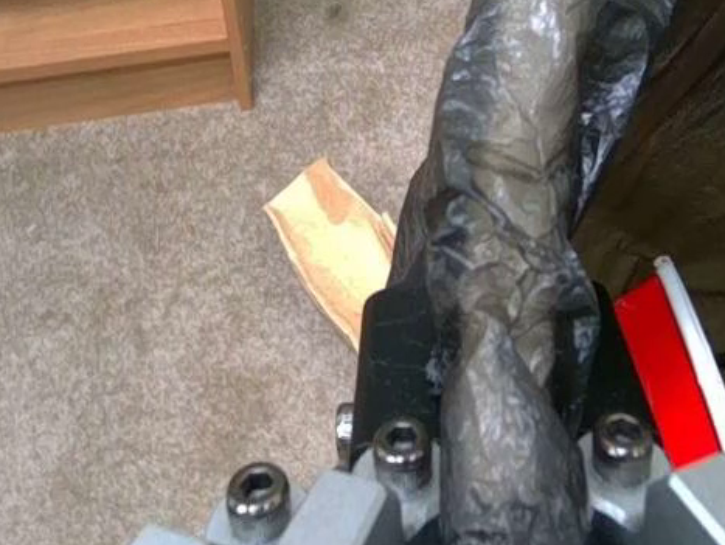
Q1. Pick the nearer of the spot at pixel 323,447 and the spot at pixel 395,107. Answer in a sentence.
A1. I'd say the spot at pixel 323,447.

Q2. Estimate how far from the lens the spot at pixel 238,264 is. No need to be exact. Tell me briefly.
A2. Approximately 0.67m.

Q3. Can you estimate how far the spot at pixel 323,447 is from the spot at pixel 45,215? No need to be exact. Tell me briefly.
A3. ~0.33m

